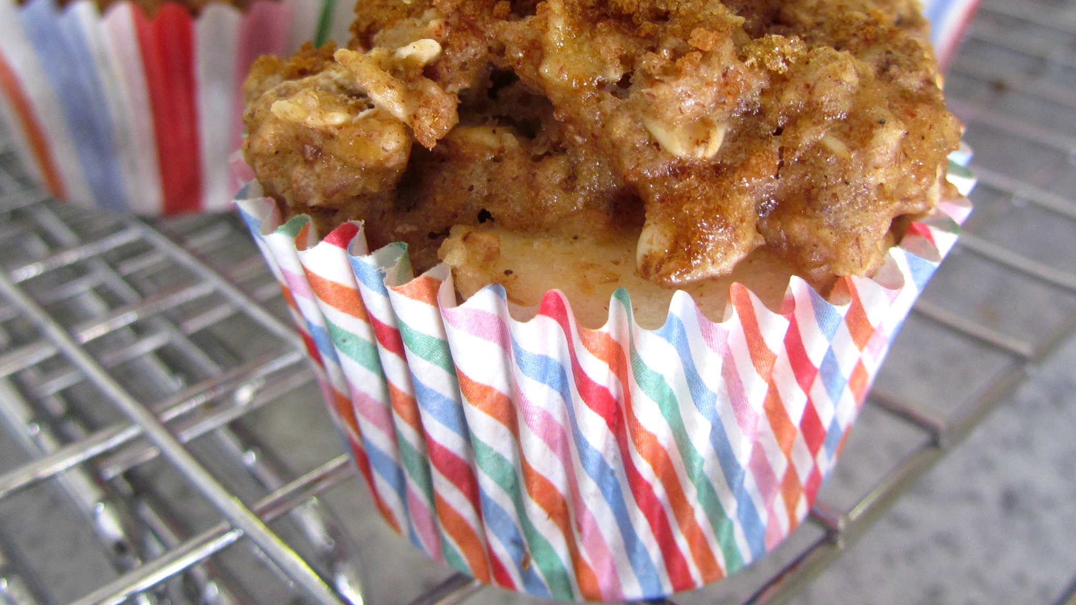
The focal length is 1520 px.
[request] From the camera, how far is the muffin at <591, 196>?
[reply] approximately 14.6 centimetres
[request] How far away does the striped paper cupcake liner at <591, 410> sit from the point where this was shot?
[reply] approximately 14.1 centimetres
